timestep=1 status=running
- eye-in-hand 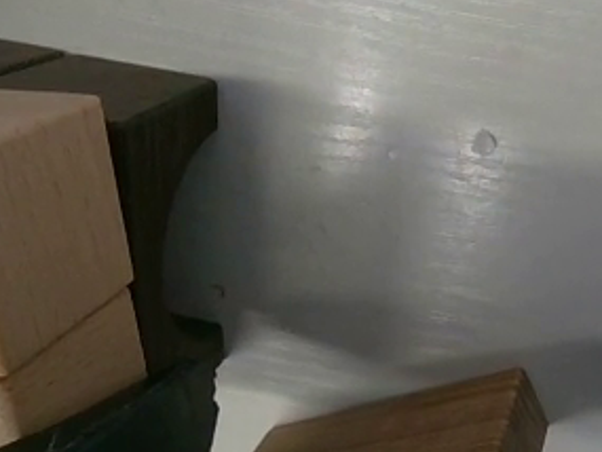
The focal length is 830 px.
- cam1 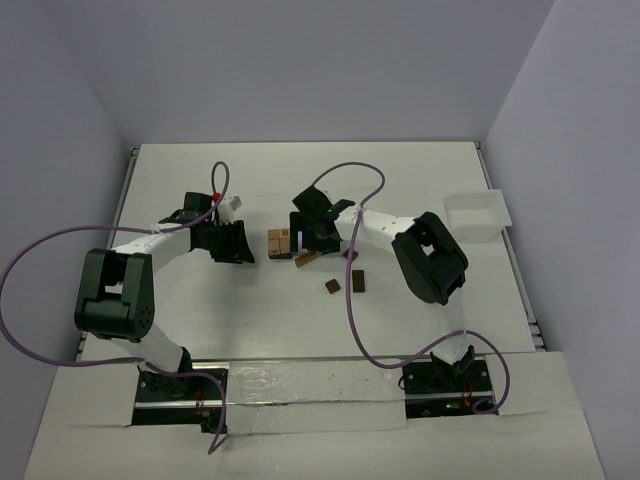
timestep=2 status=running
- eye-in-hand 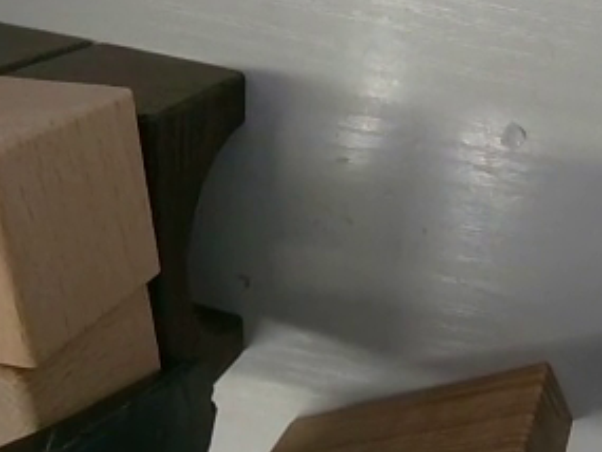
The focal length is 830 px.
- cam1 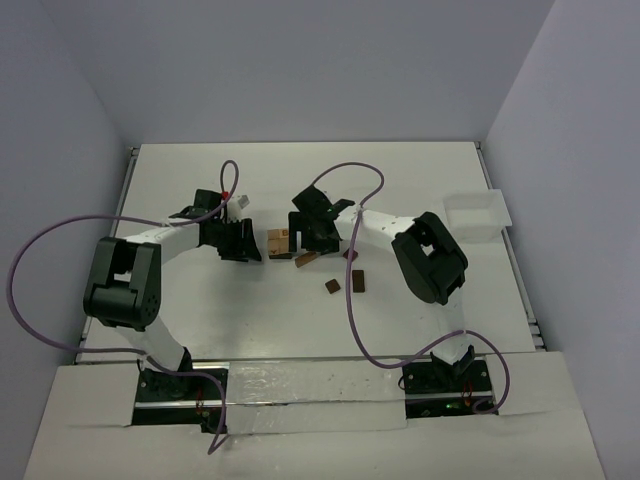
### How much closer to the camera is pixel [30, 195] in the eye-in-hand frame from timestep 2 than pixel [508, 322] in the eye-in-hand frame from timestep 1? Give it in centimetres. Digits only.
3.8

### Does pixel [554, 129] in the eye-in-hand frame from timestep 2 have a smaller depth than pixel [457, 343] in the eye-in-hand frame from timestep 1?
yes

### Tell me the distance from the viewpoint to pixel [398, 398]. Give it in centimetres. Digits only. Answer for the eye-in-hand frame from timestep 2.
16.3

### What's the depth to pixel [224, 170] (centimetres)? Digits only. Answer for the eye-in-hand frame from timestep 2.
16.0

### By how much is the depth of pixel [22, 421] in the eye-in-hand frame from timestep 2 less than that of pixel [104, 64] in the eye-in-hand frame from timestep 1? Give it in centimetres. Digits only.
3.7

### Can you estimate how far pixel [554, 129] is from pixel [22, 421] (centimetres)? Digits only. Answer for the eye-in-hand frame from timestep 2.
8.9

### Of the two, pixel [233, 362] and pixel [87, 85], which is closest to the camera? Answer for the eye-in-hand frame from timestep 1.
pixel [87, 85]

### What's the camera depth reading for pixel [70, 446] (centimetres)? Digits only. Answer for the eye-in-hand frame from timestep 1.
10.7

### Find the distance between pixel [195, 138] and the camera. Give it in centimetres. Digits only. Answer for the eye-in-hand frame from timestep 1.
14.8

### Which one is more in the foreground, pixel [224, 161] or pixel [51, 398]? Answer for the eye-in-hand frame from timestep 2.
pixel [51, 398]

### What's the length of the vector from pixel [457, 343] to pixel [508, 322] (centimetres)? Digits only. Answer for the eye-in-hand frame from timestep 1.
1.1

